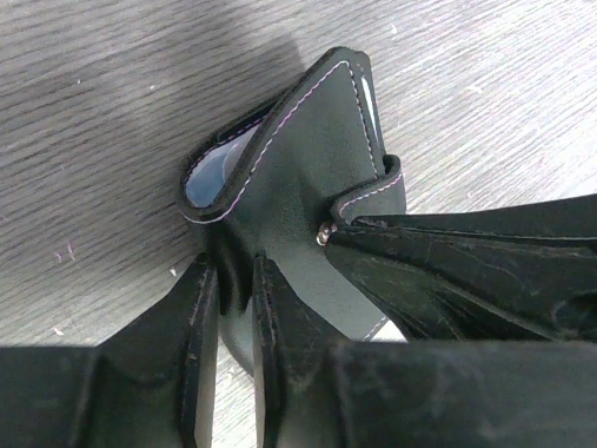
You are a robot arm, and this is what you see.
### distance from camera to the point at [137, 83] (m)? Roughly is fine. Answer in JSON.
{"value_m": 0.12}

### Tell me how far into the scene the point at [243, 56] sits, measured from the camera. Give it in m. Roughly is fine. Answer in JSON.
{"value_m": 0.13}

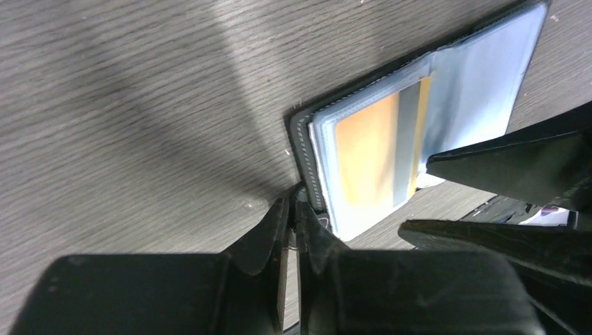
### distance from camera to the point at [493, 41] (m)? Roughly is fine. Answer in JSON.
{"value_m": 0.15}

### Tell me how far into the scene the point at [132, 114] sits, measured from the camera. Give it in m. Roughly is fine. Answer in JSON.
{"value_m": 0.10}

